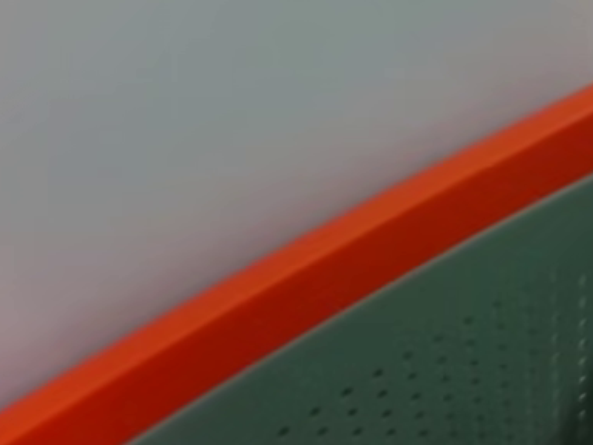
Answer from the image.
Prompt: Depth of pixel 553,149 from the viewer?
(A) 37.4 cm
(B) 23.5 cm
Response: B

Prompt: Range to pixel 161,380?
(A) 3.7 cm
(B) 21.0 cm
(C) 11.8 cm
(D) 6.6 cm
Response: B

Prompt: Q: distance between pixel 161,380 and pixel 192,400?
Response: 1.2 cm

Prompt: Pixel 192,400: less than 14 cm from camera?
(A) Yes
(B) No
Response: B

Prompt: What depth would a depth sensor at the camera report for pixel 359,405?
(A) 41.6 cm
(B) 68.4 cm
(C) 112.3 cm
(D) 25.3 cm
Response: D

